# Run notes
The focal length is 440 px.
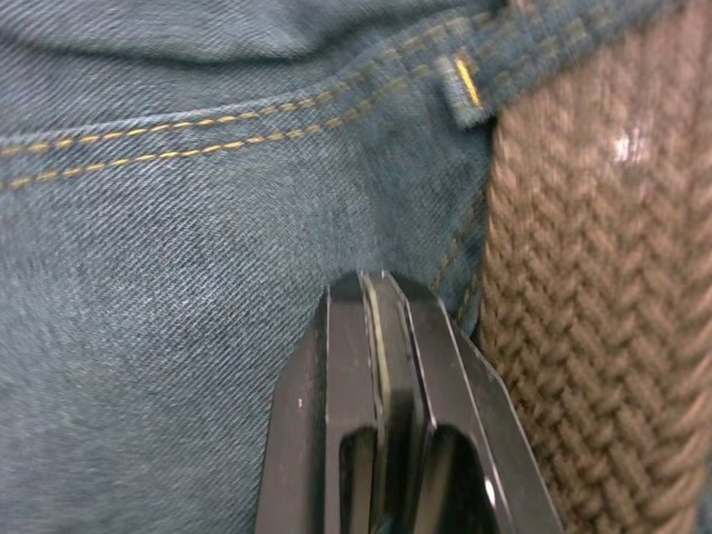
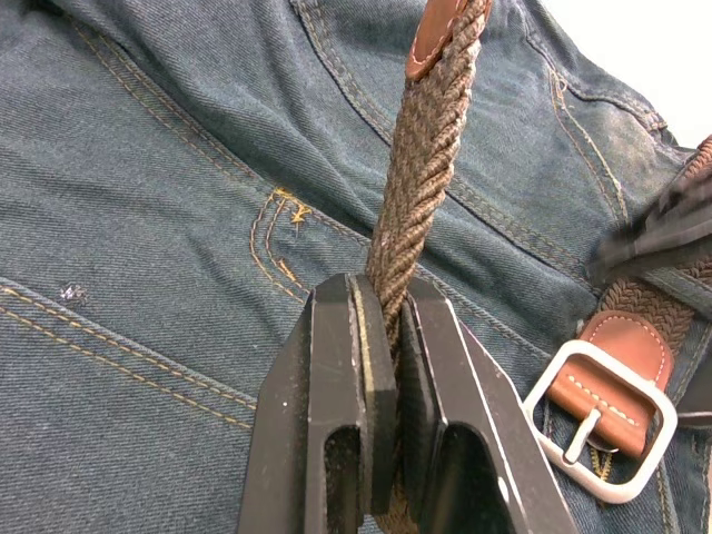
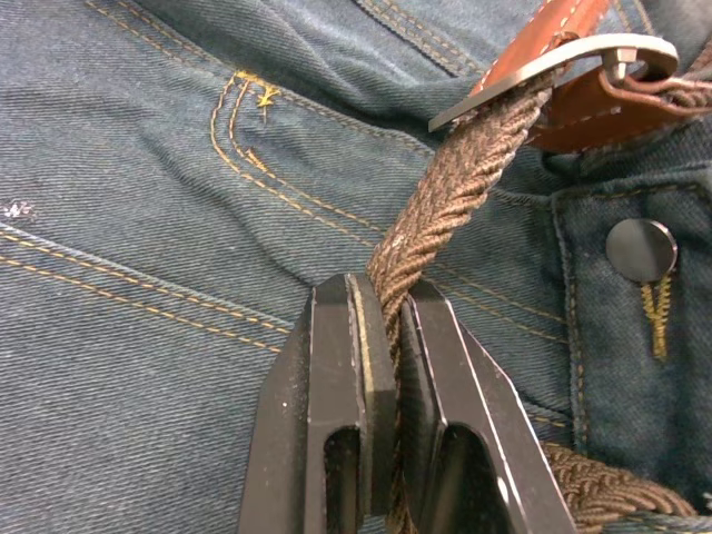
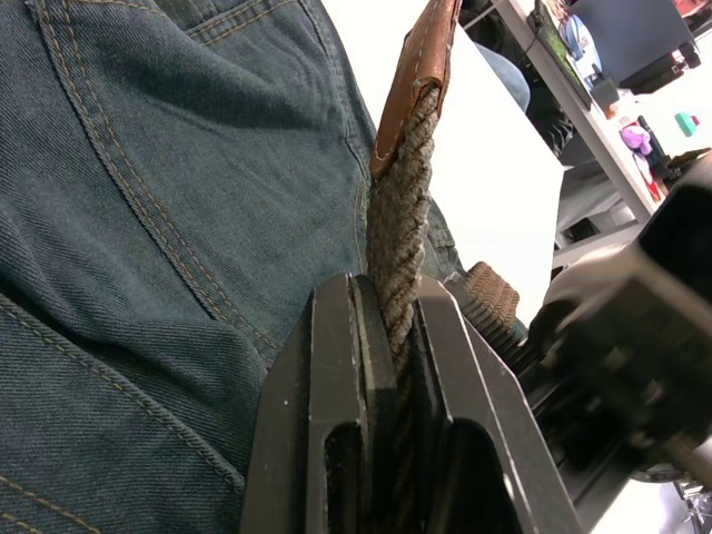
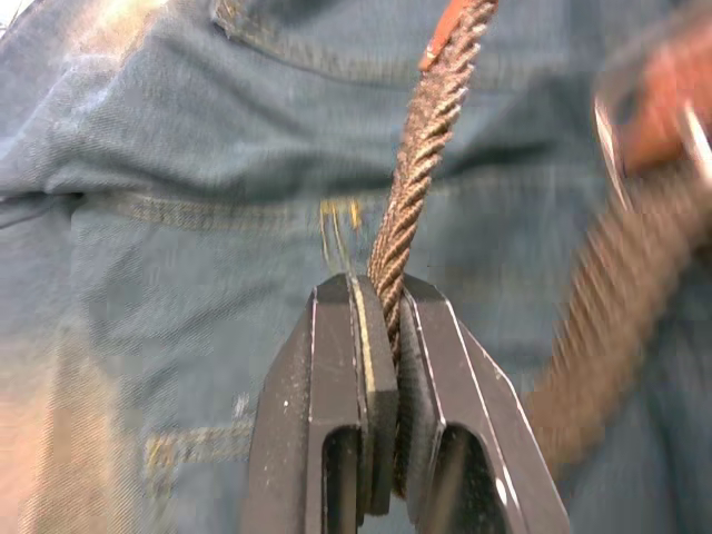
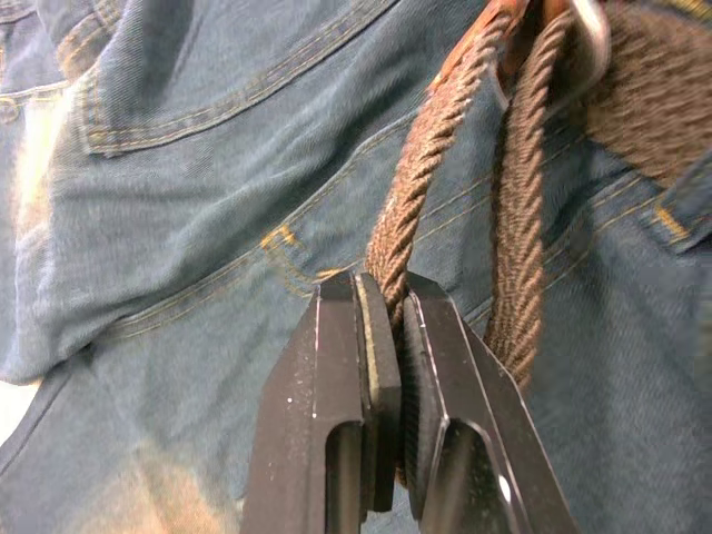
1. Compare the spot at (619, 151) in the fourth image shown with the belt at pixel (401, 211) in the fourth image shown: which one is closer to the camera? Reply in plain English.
The belt at pixel (401, 211) in the fourth image shown, by the look of it.
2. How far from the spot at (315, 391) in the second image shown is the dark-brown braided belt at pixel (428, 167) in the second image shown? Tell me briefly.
Close to 0.041 m.
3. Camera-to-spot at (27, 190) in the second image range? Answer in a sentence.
It's about 0.161 m away.
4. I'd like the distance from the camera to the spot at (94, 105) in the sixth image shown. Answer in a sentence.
It's about 0.203 m away.
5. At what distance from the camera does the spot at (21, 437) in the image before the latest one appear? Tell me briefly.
Close to 0.189 m.
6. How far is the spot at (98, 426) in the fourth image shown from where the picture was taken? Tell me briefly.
0.134 m from the camera.
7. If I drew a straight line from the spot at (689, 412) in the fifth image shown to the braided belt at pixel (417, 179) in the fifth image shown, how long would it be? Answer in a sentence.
The distance is about 0.109 m.
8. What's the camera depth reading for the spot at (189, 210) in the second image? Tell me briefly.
Maybe 0.173 m.
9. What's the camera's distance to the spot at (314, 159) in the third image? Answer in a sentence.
It's roughly 0.136 m from the lens.
